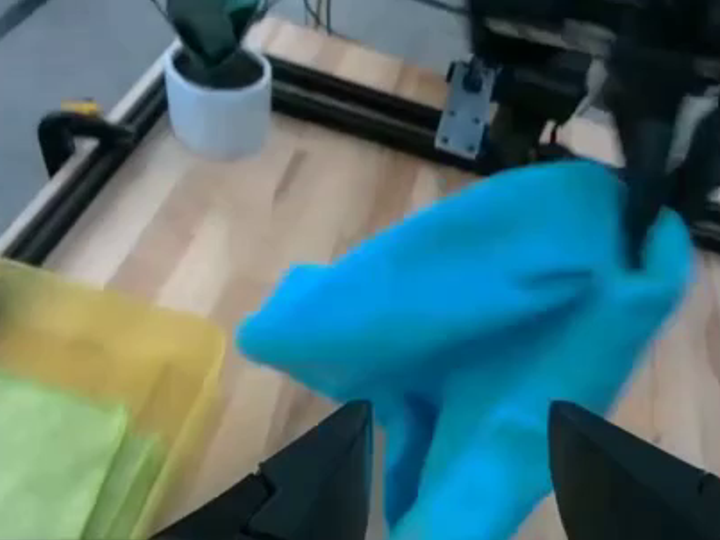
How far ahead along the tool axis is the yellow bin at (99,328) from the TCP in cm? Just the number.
30.0
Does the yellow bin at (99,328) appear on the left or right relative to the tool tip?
left
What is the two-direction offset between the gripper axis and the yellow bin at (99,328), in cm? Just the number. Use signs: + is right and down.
-23.9, 9.2
